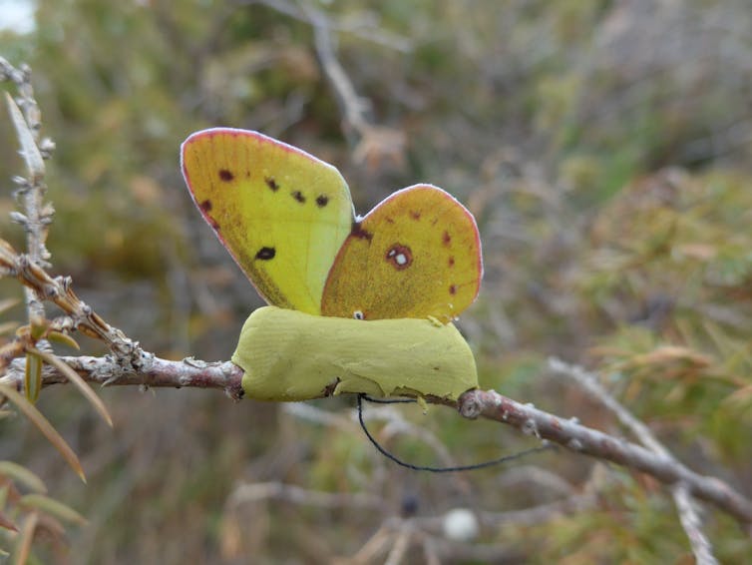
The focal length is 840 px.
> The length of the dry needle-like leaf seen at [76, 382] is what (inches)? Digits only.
0.4
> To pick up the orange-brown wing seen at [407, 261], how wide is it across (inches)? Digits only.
0.6
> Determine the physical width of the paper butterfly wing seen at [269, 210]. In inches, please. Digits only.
0.6
